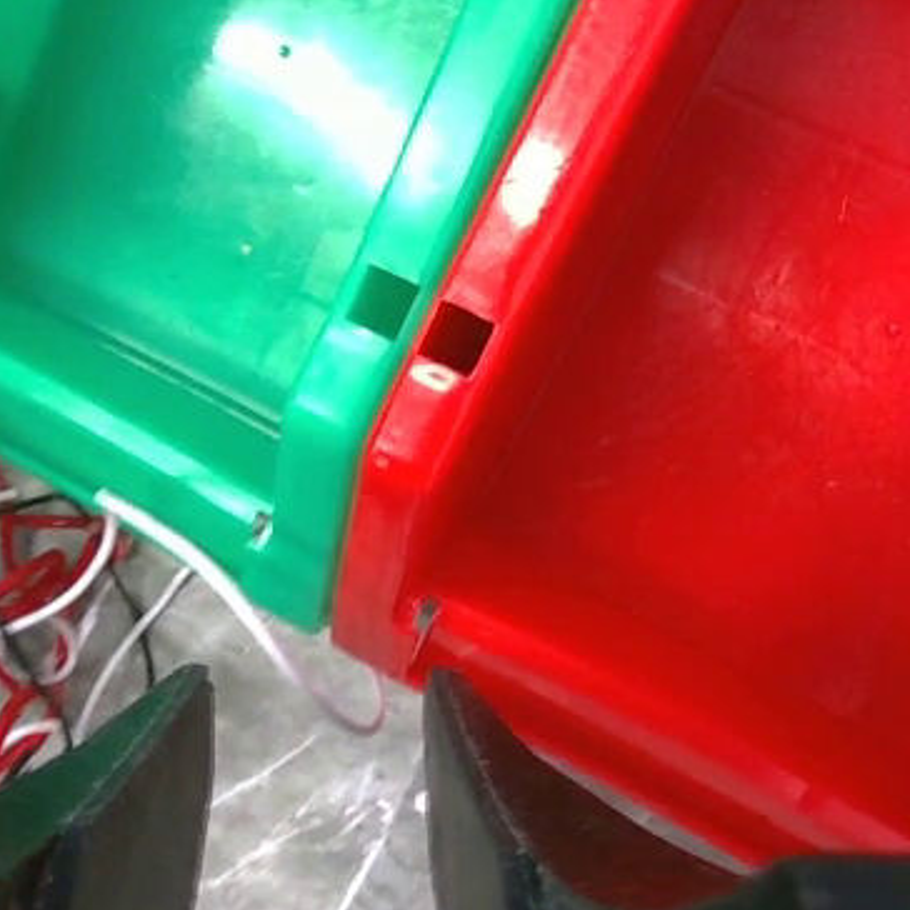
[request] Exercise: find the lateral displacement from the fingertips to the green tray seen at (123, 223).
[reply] 4.2 cm left
